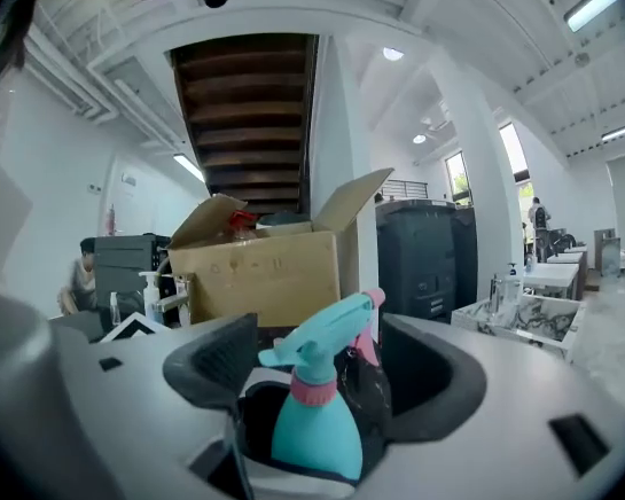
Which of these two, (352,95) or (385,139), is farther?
(385,139)

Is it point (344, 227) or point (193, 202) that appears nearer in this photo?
point (344, 227)

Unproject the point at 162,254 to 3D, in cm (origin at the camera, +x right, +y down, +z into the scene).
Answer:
(-73.5, 3.5, 70.0)

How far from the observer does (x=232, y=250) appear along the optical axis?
44.4cm

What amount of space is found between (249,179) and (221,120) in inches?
29.23

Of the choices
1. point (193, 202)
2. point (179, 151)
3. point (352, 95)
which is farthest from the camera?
point (193, 202)

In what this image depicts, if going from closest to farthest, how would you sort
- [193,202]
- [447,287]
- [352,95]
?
[352,95], [447,287], [193,202]

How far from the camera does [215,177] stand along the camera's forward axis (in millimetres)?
1891

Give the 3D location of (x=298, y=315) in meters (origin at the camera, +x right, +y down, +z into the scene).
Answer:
(-0.040, 0.193, 0.494)

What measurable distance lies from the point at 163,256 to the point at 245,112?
145.1 centimetres

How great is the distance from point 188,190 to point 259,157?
104.34 inches

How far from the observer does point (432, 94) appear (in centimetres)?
296.3

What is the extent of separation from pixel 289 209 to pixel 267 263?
2084 mm

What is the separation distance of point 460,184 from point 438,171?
1.099m

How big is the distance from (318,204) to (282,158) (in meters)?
0.674

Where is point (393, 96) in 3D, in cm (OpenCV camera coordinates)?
(227.0, -421.5, 346.0)

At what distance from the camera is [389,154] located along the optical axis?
5337 mm

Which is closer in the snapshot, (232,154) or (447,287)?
(447,287)

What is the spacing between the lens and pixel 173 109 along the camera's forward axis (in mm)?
1255

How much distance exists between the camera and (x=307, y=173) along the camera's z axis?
2112 millimetres

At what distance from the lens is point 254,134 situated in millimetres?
1506

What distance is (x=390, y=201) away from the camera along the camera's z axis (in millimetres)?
884

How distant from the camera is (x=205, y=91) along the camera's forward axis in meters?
1.043
